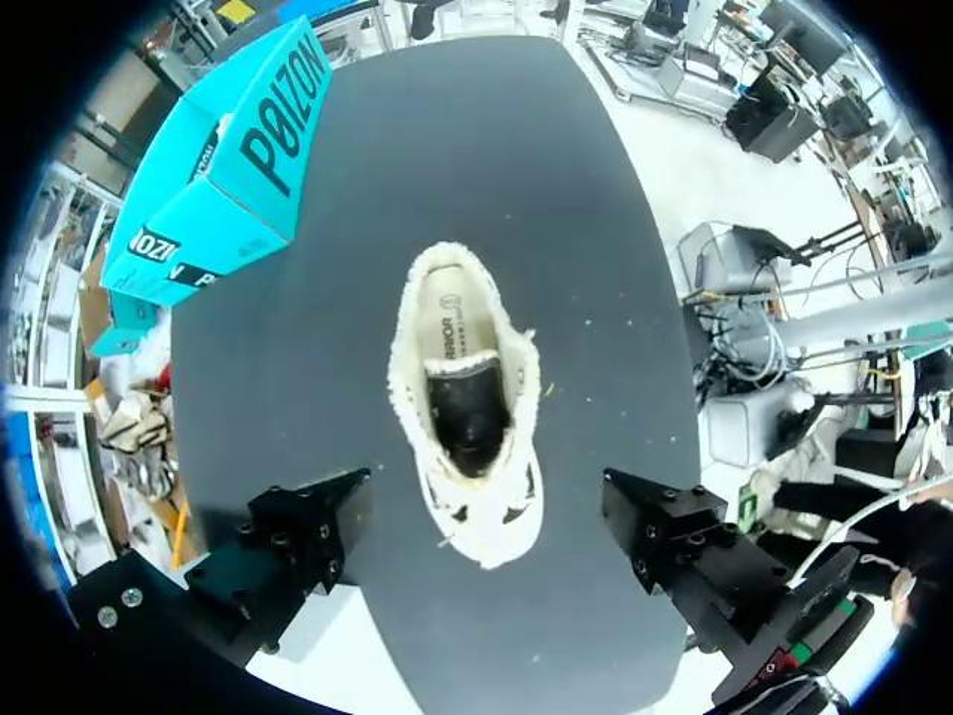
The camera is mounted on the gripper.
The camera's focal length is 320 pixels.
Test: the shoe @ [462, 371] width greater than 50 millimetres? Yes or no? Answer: yes
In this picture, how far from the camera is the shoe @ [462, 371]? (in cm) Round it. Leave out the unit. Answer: 20
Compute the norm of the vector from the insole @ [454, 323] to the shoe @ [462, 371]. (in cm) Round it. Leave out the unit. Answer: 7
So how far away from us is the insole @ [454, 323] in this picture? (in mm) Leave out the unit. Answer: 253
